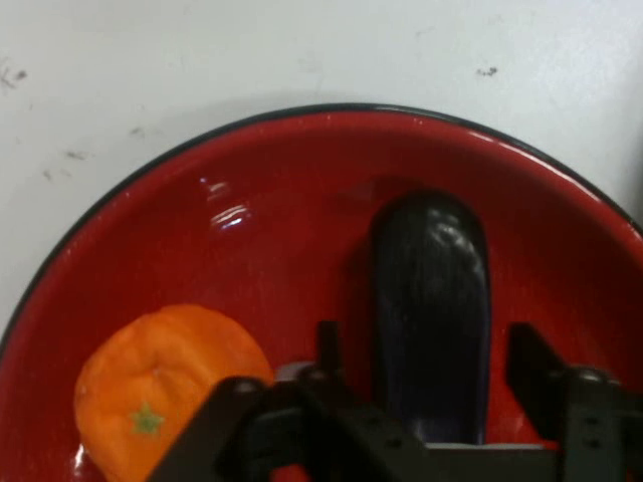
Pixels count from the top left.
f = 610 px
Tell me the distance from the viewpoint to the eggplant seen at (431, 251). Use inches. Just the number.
7.4
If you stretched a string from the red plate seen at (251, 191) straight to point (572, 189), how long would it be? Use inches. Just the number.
4.3
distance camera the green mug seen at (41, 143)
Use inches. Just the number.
not visible
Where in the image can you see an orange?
(166, 377)
